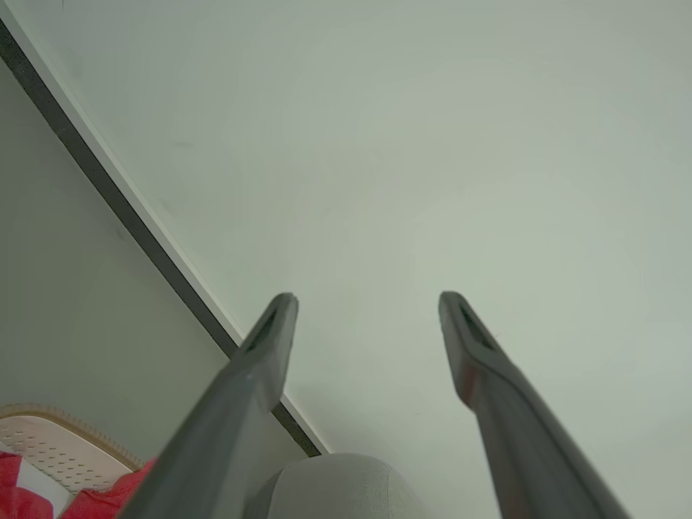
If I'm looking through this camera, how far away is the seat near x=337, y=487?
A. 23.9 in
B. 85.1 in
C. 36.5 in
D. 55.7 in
A. 23.9 in

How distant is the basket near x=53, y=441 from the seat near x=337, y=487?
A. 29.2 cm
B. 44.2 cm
B. 44.2 cm

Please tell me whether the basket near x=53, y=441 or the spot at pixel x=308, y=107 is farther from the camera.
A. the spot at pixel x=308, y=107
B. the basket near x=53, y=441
A. the spot at pixel x=308, y=107

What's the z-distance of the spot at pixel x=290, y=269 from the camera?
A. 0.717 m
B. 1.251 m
A. 0.717 m

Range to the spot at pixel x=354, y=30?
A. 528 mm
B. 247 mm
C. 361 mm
A. 528 mm

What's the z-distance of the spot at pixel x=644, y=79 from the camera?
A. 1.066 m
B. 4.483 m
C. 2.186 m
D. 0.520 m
D. 0.520 m

